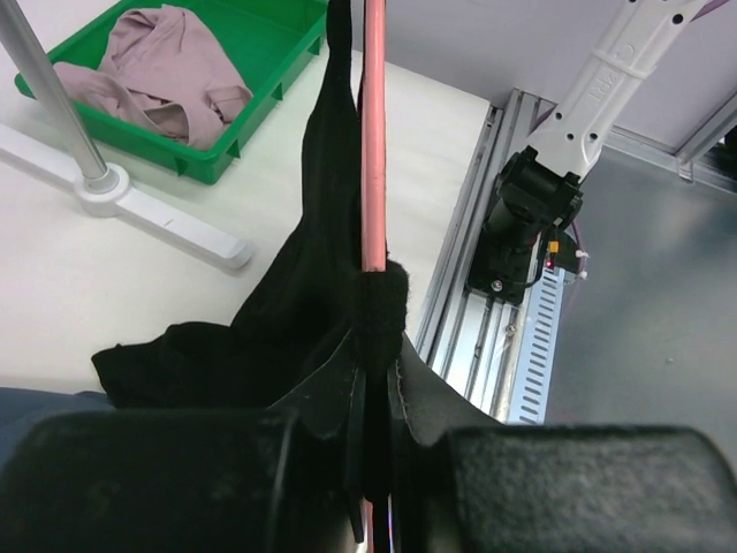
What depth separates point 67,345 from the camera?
0.424m

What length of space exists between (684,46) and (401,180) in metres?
0.428

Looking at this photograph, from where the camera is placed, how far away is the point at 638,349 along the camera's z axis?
529 millimetres

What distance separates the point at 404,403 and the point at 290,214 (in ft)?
1.584

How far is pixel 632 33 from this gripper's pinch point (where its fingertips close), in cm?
34.6

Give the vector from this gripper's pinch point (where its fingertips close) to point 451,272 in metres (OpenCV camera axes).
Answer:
(0.093, -0.025, 0.396)

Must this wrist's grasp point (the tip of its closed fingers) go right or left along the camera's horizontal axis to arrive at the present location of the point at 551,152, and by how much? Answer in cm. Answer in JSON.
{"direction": "right", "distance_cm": 16.8}

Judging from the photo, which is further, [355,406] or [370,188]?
[370,188]

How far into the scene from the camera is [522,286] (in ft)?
1.743

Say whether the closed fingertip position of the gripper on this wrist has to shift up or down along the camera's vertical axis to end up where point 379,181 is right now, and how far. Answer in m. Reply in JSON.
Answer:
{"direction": "up", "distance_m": 0.042}

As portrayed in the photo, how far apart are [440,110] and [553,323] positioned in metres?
0.370

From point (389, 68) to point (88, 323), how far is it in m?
0.566

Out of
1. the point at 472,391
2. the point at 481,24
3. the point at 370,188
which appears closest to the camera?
the point at 370,188

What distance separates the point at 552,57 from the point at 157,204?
60.5 centimetres

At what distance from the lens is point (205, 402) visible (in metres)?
0.386

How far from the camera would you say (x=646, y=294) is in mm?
574

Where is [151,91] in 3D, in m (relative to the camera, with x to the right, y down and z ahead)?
(-0.285, -0.237, 0.569)

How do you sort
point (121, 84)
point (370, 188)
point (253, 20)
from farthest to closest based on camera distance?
1. point (253, 20)
2. point (121, 84)
3. point (370, 188)

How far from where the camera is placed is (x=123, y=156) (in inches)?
21.45

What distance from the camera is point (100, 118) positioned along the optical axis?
1.612 feet

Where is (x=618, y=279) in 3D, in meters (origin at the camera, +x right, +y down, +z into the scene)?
(0.317, 0.003, 0.579)

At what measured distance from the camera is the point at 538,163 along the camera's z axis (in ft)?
1.447

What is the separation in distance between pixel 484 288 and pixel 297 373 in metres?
0.244

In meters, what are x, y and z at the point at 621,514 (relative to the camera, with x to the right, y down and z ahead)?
(0.016, 0.016, 0.030)

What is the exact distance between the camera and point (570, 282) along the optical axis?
1.843 feet

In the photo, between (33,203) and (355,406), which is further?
(33,203)

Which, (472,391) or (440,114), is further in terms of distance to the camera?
(440,114)
